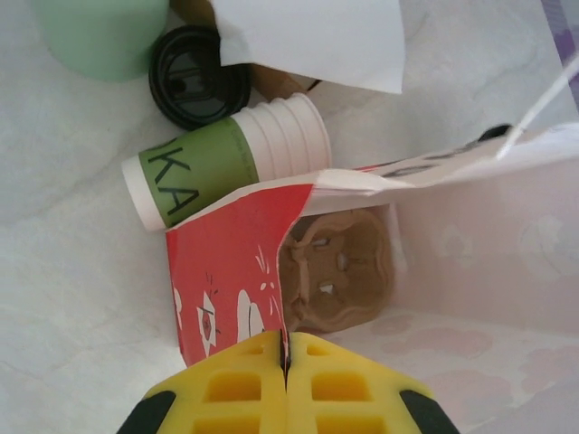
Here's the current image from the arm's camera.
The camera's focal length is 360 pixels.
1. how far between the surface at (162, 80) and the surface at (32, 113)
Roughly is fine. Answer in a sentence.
The surface at (32, 113) lies at a distance from the surface at (162, 80) of about 4 inches.
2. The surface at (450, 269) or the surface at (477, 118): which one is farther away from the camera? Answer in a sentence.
From the camera's viewpoint, the farther of the surface at (450, 269) and the surface at (477, 118) is the surface at (477, 118).
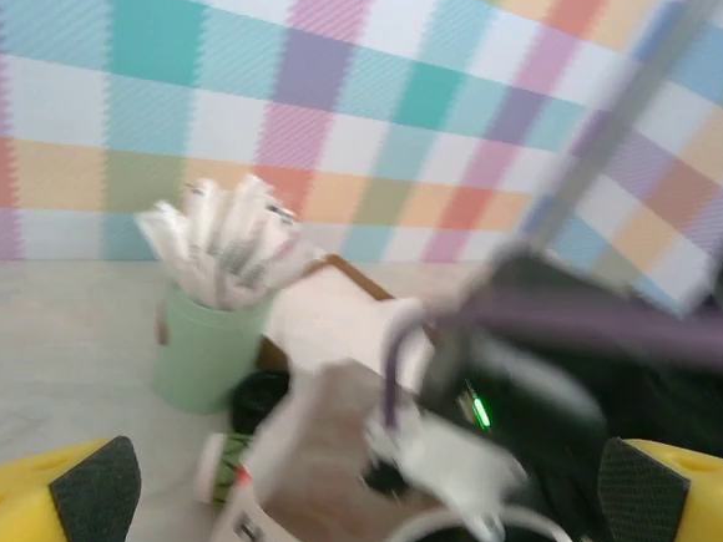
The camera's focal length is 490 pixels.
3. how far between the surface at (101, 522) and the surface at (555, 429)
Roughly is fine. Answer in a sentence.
The surface at (555, 429) lies at a distance from the surface at (101, 522) of about 5 inches.
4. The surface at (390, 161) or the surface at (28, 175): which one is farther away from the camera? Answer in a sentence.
From the camera's viewpoint, the farther of the surface at (390, 161) and the surface at (28, 175) is the surface at (390, 161).
